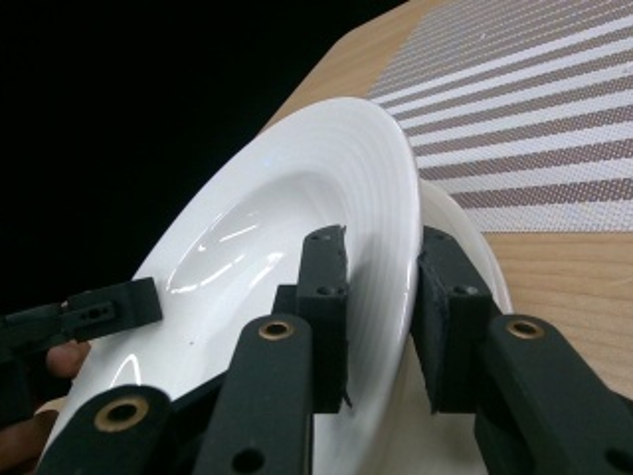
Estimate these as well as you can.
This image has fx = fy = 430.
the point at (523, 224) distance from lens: 7 in
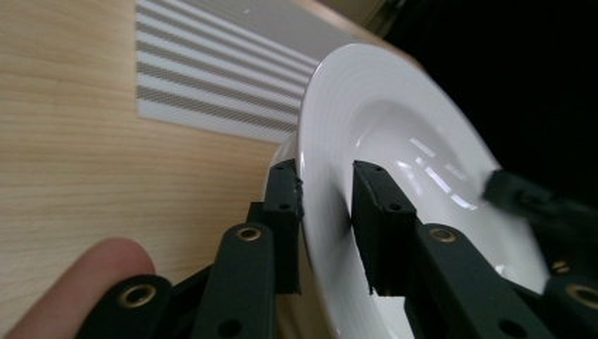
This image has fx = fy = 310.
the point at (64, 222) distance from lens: 5 in
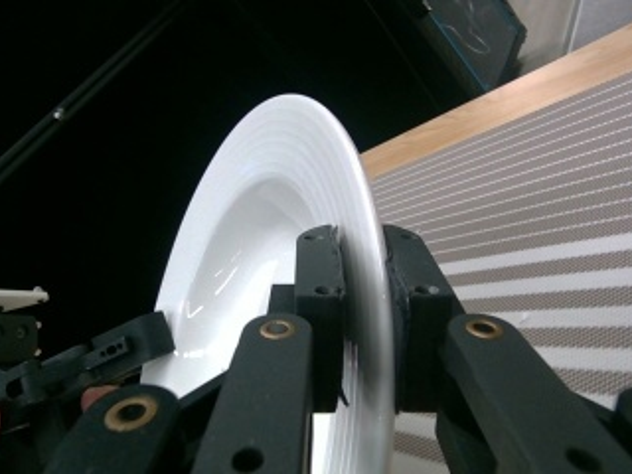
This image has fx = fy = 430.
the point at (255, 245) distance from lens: 8 in
